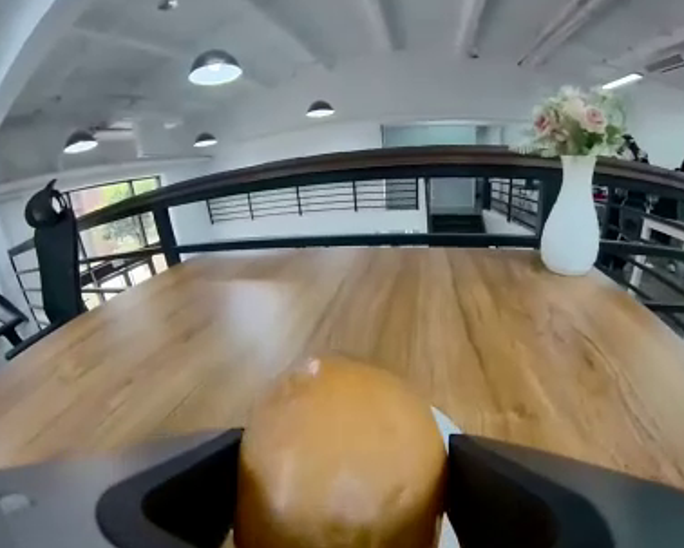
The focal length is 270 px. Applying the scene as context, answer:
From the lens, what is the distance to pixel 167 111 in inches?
195.17

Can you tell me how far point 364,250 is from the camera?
63.7 cm

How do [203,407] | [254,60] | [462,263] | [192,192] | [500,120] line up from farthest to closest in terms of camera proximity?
[500,120] > [254,60] > [192,192] > [462,263] > [203,407]

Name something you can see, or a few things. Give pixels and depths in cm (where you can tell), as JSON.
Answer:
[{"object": "round brown bun", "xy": [337, 485]}, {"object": "black railing", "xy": [304, 178], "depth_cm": 73.1}]

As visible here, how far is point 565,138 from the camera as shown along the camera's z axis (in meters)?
0.330

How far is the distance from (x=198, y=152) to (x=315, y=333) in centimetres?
738.6

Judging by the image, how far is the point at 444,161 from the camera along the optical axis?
0.625 m

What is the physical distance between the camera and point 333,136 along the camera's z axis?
235.70 inches

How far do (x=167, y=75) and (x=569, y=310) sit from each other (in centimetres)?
630.6

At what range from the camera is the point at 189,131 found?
18.484 feet

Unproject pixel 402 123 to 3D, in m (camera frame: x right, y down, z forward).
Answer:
(1.324, -3.353, 5.662)

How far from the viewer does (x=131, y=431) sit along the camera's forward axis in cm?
18.4

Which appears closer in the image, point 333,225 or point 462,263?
point 462,263

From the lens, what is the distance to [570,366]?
0.210m

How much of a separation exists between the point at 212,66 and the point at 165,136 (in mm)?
3913

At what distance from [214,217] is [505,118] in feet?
25.408

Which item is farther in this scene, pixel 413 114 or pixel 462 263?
pixel 413 114

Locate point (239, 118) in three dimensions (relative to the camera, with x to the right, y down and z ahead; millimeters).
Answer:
(-2425, -3755, 5949)
